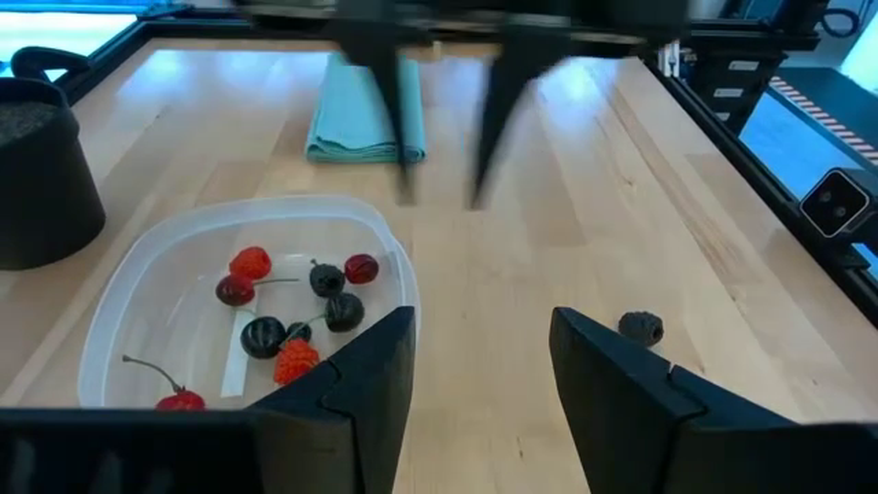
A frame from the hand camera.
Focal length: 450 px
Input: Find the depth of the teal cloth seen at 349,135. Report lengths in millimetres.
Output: Around 430 mm.
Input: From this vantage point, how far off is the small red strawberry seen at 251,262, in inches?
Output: It's roughly 12.0 in from the lens.
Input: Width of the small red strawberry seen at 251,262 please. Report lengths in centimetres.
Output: About 2.6 cm.
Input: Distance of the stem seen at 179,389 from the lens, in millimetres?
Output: It's about 249 mm away.
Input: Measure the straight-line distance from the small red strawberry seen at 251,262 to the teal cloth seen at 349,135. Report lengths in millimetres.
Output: Just about 179 mm.
